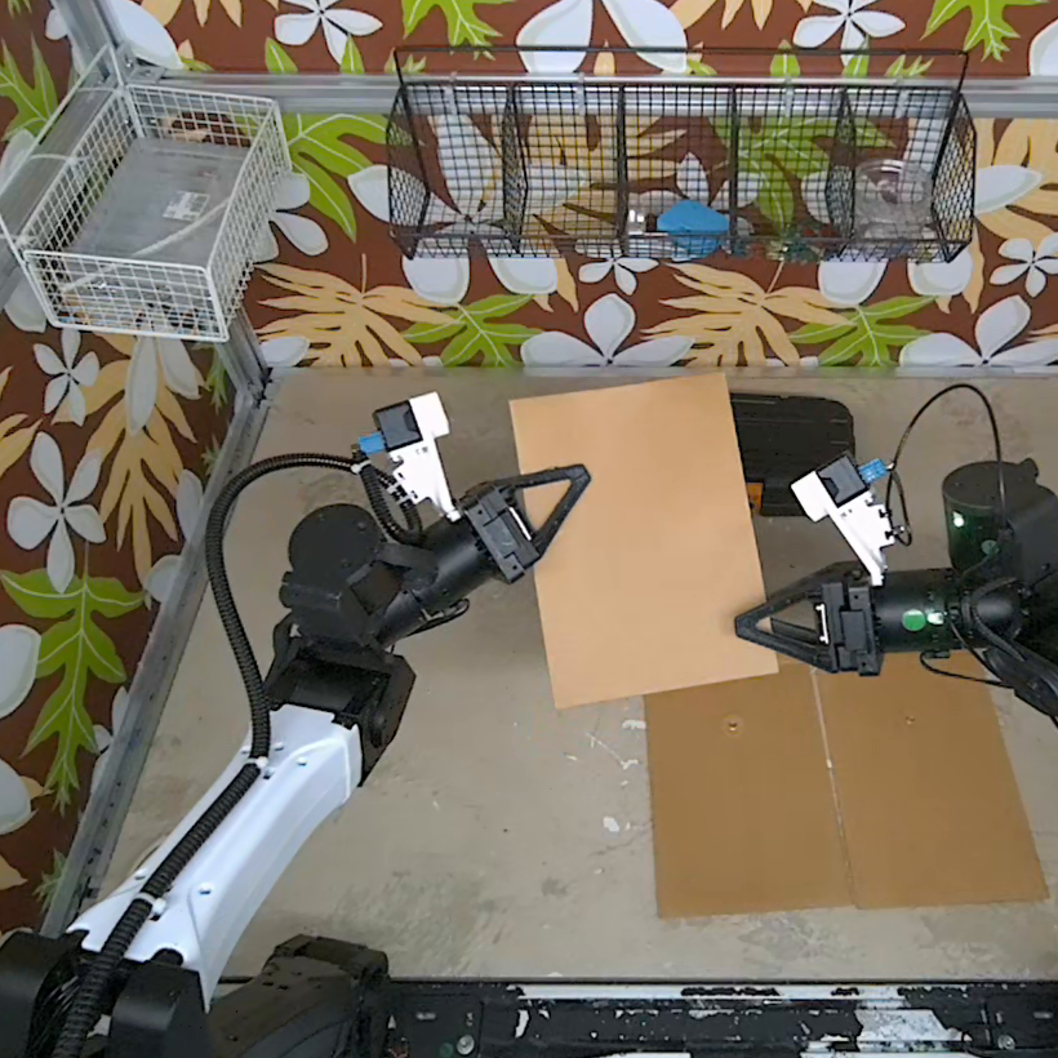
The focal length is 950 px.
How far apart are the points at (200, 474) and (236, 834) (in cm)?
76.8
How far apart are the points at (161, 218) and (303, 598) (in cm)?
49.1
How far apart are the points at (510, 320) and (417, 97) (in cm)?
33.6
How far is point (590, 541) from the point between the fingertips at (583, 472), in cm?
5.2
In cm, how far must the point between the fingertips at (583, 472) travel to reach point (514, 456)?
5.4
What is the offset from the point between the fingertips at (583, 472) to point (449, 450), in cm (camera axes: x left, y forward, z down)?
9.3, -4.4, -1.6
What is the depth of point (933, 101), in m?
0.937
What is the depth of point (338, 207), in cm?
107.7
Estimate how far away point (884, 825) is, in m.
0.871
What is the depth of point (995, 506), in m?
0.580
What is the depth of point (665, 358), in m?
1.270
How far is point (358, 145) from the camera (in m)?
1.012
